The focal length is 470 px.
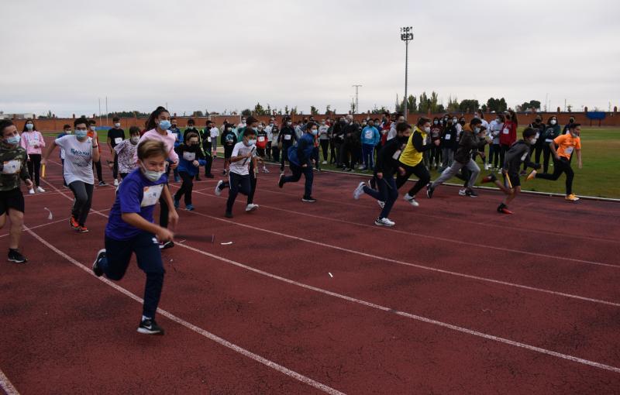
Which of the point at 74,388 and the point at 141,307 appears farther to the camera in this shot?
the point at 141,307

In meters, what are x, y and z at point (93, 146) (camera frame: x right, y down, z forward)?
(-3.84, -0.90, 8.41)

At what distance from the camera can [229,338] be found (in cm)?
462

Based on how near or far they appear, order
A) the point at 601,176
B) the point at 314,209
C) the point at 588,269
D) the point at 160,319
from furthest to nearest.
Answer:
the point at 601,176
the point at 314,209
the point at 588,269
the point at 160,319

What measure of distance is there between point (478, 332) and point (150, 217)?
3.49m

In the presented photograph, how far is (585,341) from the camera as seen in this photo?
4.59 m

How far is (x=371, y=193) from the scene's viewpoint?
32.9 ft

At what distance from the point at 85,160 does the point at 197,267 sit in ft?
10.6

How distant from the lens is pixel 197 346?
4480 mm

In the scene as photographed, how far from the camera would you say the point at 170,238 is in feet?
13.4

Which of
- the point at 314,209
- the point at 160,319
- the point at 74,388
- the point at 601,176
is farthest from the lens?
the point at 601,176

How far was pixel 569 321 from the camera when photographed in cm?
506

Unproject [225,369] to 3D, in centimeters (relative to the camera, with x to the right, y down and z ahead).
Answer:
(-72, 148, 406)

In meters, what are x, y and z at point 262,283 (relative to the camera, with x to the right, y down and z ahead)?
(-0.62, 1.12, 6.12)

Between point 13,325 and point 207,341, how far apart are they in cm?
207

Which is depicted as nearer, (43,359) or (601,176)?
(43,359)

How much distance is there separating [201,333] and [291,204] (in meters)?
7.06

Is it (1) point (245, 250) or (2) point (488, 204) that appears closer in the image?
(1) point (245, 250)

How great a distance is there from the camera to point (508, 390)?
12.3 ft

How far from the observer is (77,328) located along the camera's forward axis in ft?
15.8

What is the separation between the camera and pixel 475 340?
4.59 metres

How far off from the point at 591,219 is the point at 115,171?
37.7 feet

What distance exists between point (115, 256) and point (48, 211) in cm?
759
